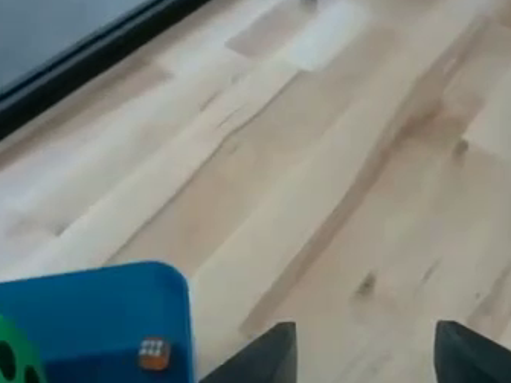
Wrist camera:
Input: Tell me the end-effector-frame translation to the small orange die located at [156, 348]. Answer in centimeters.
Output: left by 9.9 cm, down by 8.0 cm, forward by 12.9 cm
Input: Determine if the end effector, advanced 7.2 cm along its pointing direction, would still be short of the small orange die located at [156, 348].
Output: yes
